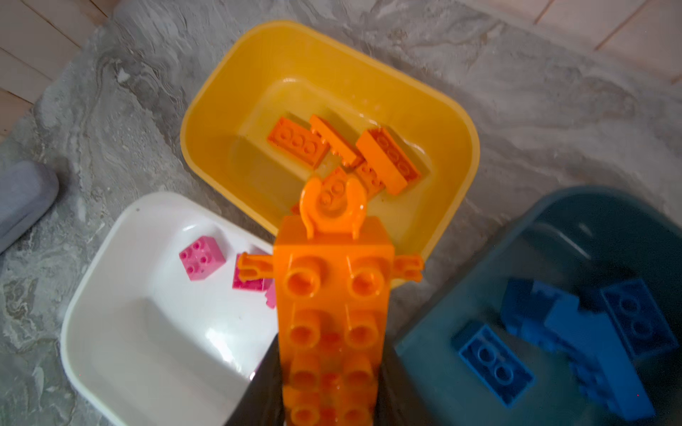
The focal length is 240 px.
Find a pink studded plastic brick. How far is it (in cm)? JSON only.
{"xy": [202, 258], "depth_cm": 24.1}
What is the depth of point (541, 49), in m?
0.26
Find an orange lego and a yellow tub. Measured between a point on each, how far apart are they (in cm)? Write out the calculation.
Orange lego: at (387, 158), depth ≈ 22.0 cm
Yellow tub: at (290, 73), depth ≈ 28.2 cm
Offset in the image plane ≈ 14.6 cm
Depth offset = 28.2 − 22.0 = 6.2 cm
Straight-line distance = √(offset in the image plane² + depth offset²) = √(14.6² + 6.2²) = 15.9 cm
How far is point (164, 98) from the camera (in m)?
0.32
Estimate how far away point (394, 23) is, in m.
0.29
